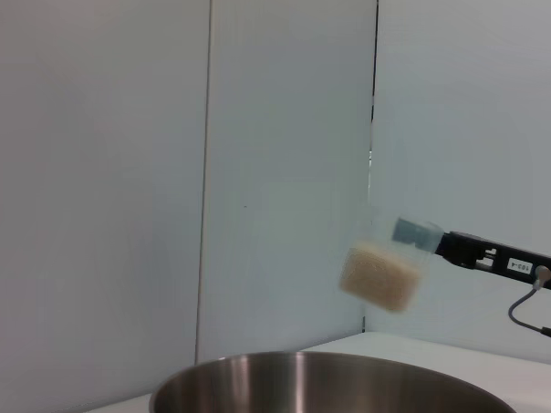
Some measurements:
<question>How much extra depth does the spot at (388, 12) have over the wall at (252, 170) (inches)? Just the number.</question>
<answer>10.0</answer>
